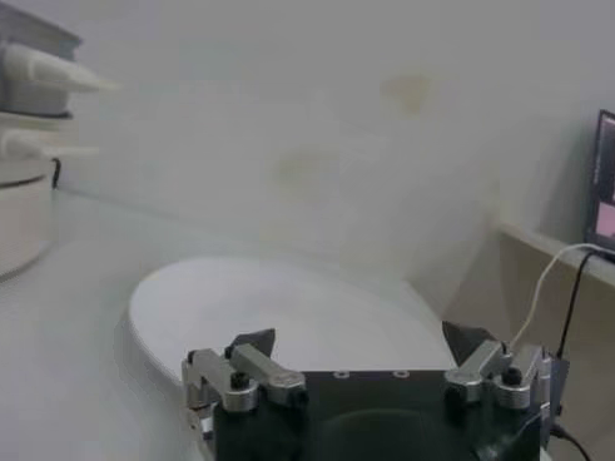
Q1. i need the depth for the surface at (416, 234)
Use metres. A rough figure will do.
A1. ~0.74m.

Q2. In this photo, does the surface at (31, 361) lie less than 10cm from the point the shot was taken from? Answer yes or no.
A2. No.

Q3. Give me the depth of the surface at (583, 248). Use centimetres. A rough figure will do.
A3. ~61cm.

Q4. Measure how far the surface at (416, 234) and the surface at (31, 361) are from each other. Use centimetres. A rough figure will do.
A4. ~60cm.

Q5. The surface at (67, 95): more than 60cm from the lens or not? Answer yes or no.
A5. No.

